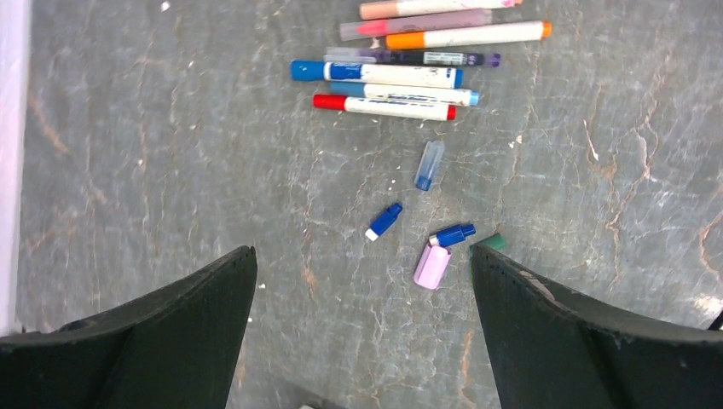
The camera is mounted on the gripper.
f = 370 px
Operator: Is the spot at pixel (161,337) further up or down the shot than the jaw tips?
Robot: In the shot, the spot at pixel (161,337) appears further down.
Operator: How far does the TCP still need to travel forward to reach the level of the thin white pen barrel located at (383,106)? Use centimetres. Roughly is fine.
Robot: Roughly 18 centimetres.
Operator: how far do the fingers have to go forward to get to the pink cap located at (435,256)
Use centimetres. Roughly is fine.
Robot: About 9 centimetres along the axis.
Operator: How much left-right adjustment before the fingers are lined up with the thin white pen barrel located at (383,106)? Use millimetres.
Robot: Probably 16 millimetres right.
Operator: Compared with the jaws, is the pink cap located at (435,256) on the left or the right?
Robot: The pink cap located at (435,256)? right.
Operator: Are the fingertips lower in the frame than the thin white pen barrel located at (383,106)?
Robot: Yes.
